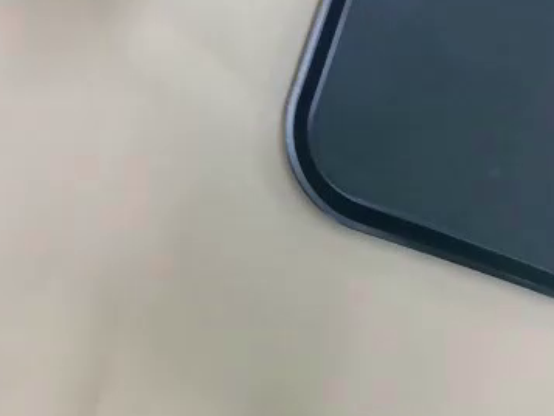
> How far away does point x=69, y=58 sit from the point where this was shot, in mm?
It's 297 mm away.
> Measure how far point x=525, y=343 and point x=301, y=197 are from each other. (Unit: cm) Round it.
18 cm or so.
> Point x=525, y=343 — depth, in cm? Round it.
Depth: 34 cm.
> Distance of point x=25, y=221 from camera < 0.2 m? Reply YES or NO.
NO
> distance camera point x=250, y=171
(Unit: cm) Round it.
Close to 31 cm.
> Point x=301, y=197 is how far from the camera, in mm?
About 318 mm from the camera.
